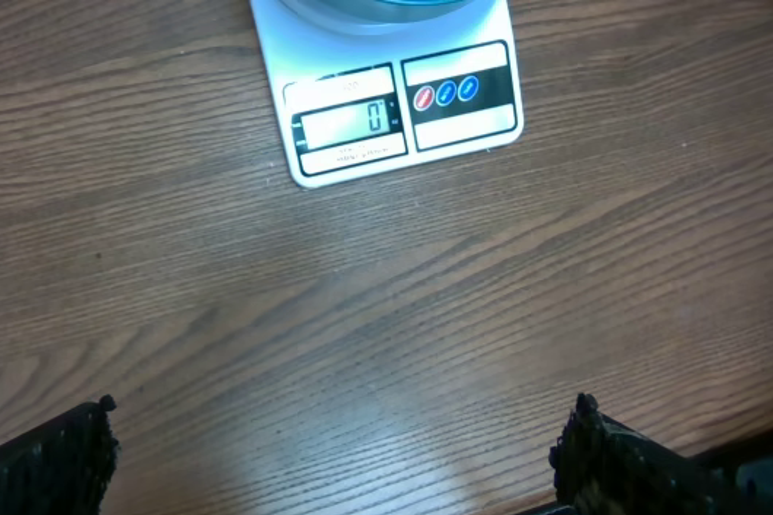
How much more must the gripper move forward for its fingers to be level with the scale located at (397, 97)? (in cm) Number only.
23.5
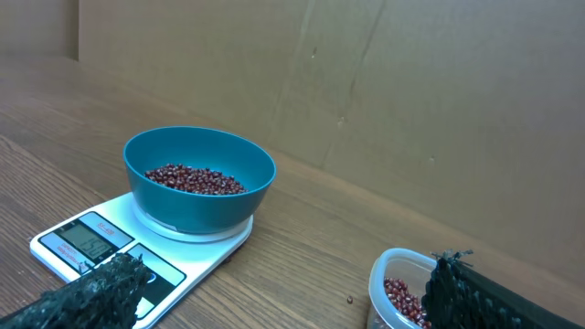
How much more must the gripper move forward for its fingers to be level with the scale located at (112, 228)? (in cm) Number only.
18.3
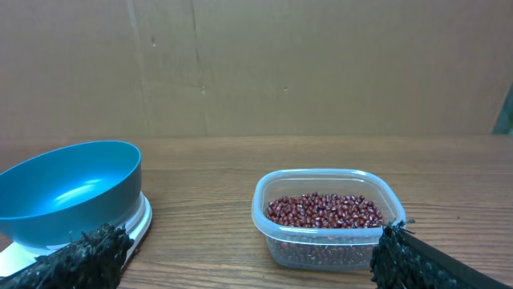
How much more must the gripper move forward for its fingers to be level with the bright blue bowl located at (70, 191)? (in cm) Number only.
23.6
